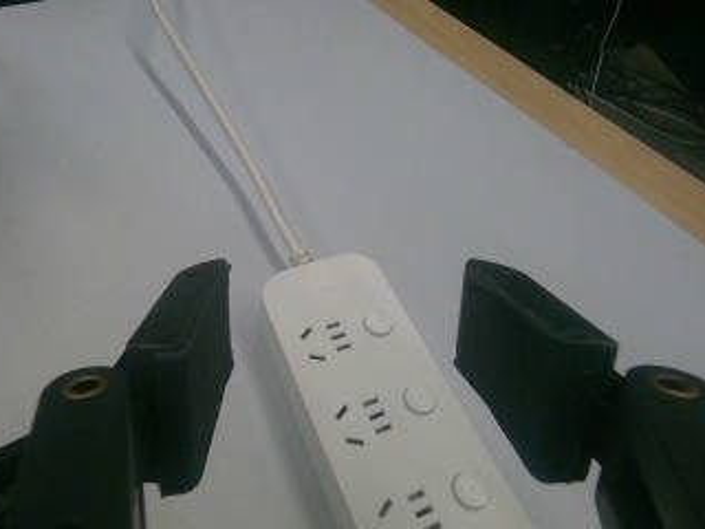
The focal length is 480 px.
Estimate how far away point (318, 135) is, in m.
0.377
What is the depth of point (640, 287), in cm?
31.3
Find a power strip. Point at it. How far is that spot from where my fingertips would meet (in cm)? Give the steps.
Where the fingertips would meet: pixel (330, 292), depth: about 11.2 cm
Power strip: pixel (408, 472), depth: about 20.0 cm
Forward = object depth - fingertip depth = 20.0 - 11.2 = 8.8 cm
Right of the fingertips: about 4.0 cm
Down from the fingertips: about 8.1 cm
Total distance = sqrt(forward^2 + right^2 + down^2) = sqrt(8.8^2 + 4.0^2 + 8.1^2) = 12.6 cm
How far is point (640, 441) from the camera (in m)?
0.058
